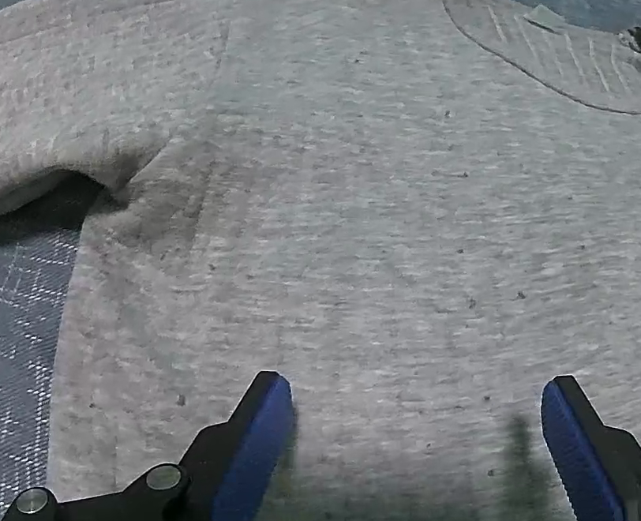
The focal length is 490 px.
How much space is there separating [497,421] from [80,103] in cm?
20.2

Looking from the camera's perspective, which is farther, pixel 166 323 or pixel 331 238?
pixel 331 238

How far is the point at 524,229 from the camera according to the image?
0.185 m

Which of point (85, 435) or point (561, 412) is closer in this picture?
point (561, 412)

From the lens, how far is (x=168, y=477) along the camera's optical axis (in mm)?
82

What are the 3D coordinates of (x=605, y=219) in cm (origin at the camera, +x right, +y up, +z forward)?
(12.8, 1.8, 19.3)

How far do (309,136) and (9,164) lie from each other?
11.6 centimetres

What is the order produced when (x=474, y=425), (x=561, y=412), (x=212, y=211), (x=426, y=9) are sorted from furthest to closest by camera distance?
(x=426, y=9)
(x=212, y=211)
(x=474, y=425)
(x=561, y=412)

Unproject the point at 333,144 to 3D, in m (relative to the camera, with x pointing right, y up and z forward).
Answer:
(0.005, 0.047, 0.194)

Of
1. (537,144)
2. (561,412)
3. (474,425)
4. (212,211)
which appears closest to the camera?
(561,412)

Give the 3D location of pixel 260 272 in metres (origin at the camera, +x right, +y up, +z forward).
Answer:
(-0.020, -0.004, 0.163)

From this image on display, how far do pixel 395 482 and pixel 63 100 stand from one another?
19.6cm

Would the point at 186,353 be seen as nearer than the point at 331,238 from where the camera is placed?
Yes

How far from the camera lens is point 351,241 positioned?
0.566 ft

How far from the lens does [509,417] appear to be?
14.2cm

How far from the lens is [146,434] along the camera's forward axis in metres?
0.129

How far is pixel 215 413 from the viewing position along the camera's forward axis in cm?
13.6

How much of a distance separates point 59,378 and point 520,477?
0.477 feet

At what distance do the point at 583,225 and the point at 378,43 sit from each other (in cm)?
14.2

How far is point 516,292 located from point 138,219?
13.6cm

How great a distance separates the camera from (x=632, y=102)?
0.852 feet

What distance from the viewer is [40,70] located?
196 mm

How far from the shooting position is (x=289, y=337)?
152mm
